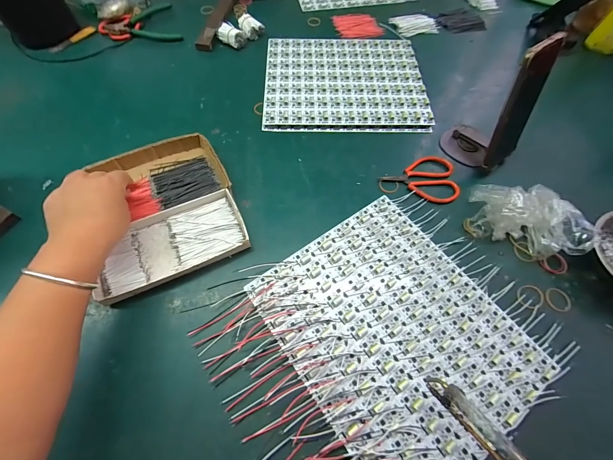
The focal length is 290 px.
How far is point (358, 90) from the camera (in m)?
0.541
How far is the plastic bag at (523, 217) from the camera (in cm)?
38.1
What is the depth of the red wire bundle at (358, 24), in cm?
64.3
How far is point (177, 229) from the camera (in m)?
0.389
